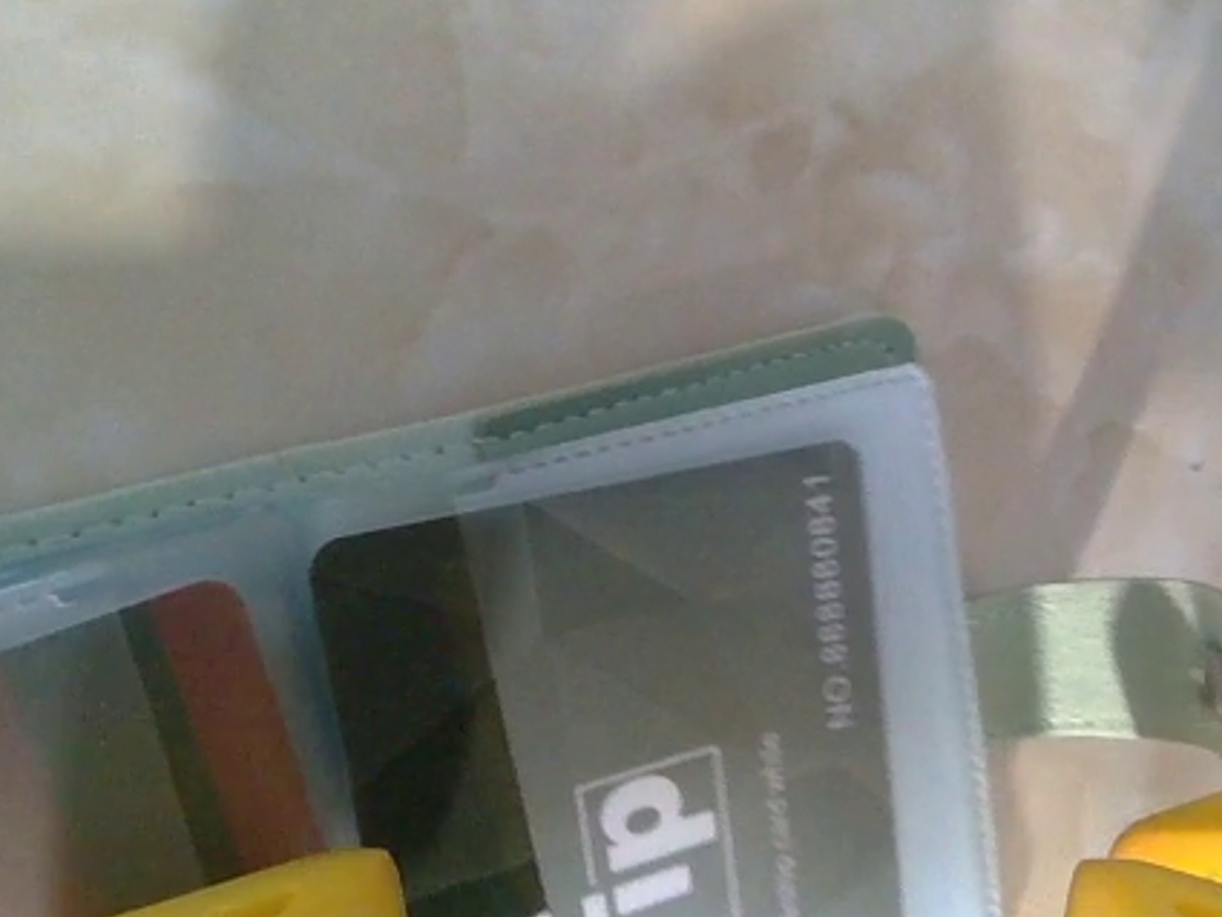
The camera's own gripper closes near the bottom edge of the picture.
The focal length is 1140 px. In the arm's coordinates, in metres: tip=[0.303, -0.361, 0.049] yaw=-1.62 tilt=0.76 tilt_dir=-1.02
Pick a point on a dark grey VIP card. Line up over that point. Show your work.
Dark grey VIP card: pixel (691, 783)
Going straight down, the gripper lands at: (618, 851)
Offset right in the image: about 0.008 m
Offset up in the image: about 0.005 m
Image right, in the arm's axes = (cos(yaw), sin(yaw)) = (cos(-1.62), sin(-1.62)) = (-0.049, -0.999)
Image up, in the arm's axes = (-sin(yaw), cos(yaw)) = (0.999, -0.049)
Move = offset right * image right + offset up * image up = 0.008 * (-0.049, -0.999) + 0.005 * (0.999, -0.049) = (0.005, -0.008) m
Goal = tip + move = (0.303, -0.361) + (0.005, -0.008) = (0.308, -0.369) m
Length of the move = sqrt(0.005^2 + (-0.008)^2) = 0.009 m
Lined up already (within 0.02 m)? 0.009 < 0.02, so yes
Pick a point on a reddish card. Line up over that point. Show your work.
Reddish card: pixel (214, 722)
Going straight down, the gripper lands at: (618, 851)
Offset right in the image: about -0.035 m
Offset up in the image: about 0.016 m
Image right, in the arm's axes = (cos(yaw), sin(yaw)) = (cos(-1.62), sin(-1.62)) = (-0.049, -0.999)
Image up, in the arm's axes = (-sin(yaw), cos(yaw)) = (0.999, -0.049)
Move = offset right * image right + offset up * image up = -0.035 * (-0.049, -0.999) + 0.016 * (0.999, -0.049) = (0.018, 0.034) m
Goal = tip + move = (0.303, -0.361) + (0.018, 0.034) = (0.321, -0.327) m
Length of the move = sqrt(0.018^2 + 0.034^2) = 0.038 m
Lined up already (within 0.02 m)? 0.038 >= 0.02, so no
